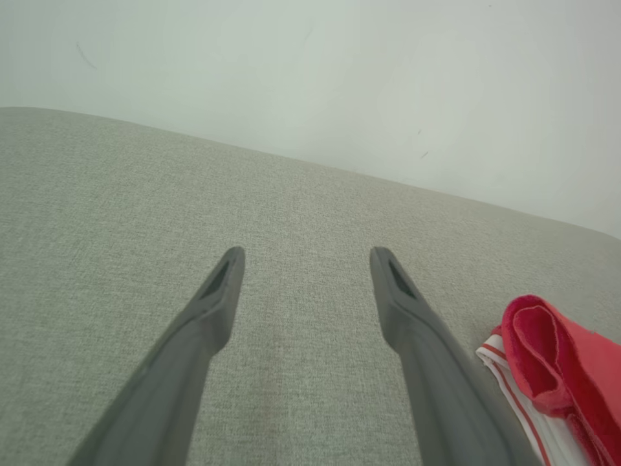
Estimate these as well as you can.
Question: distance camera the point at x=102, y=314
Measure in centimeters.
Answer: About 16.9 centimeters.

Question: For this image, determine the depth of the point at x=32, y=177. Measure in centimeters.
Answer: It's about 23.6 centimeters away.

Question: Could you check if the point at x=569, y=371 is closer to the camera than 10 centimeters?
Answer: No.

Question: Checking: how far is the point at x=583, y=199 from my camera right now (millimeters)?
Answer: Approximately 672 millimeters.

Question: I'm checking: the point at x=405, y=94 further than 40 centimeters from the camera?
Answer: Yes.

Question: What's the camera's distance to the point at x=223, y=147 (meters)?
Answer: I'd estimate 0.374 meters.

